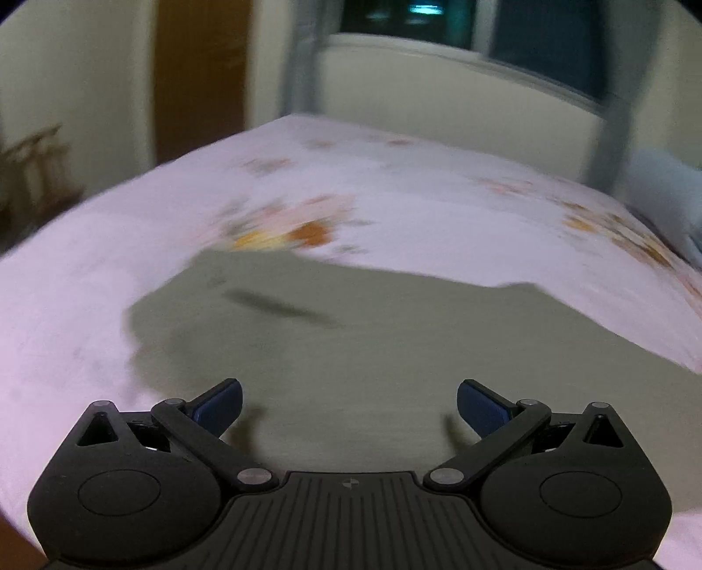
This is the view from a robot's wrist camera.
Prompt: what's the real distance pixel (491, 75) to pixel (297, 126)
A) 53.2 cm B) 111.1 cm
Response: B

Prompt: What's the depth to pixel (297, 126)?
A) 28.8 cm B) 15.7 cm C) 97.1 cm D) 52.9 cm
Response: C

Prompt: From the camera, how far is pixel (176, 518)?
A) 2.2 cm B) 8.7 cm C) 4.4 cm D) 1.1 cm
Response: C

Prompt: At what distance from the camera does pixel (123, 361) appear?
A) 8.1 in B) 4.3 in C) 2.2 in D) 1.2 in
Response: A

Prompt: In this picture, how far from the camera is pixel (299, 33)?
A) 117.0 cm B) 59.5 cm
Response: A

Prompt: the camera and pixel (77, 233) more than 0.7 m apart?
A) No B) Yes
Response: A

